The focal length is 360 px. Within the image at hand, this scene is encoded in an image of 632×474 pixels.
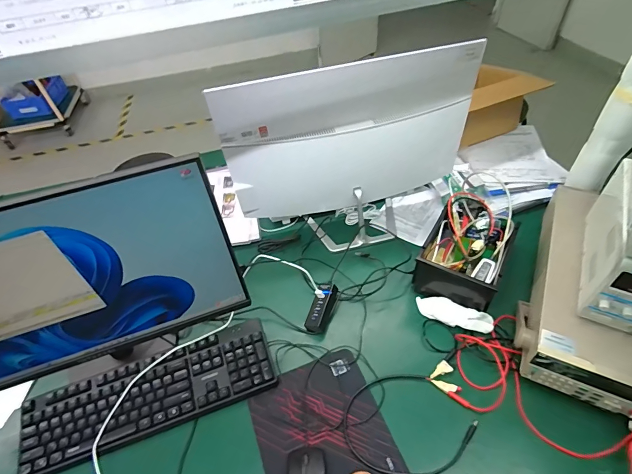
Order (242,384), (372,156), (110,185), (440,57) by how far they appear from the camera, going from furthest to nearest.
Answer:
(372,156) → (440,57) → (242,384) → (110,185)

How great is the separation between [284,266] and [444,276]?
35.4 cm

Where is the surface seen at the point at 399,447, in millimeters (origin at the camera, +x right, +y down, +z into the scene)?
(137, 344, 593)

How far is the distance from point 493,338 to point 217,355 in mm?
535

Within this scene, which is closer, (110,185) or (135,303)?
(110,185)

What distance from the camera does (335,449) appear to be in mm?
595

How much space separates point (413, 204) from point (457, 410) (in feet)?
1.795

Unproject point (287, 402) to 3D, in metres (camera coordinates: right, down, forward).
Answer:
(-0.052, 0.300, 0.655)

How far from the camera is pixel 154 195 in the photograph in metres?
0.467

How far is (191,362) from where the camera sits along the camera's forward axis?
26.67 inches

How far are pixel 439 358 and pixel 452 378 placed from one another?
0.137ft

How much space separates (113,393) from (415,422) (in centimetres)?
53.6

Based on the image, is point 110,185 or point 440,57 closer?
point 110,185

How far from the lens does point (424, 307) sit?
2.510 ft

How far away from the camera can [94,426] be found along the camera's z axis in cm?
62.3

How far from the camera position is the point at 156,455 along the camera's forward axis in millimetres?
615

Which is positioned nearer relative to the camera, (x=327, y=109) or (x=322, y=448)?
(x=322, y=448)

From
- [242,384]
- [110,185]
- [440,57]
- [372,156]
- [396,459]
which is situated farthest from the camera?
[372,156]

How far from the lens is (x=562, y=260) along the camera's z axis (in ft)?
2.302

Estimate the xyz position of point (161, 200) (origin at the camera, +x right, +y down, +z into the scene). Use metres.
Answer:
(-0.203, -0.048, 0.476)

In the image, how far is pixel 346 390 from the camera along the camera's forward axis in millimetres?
661

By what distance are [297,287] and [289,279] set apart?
27 mm

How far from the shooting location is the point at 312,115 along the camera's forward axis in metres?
0.740
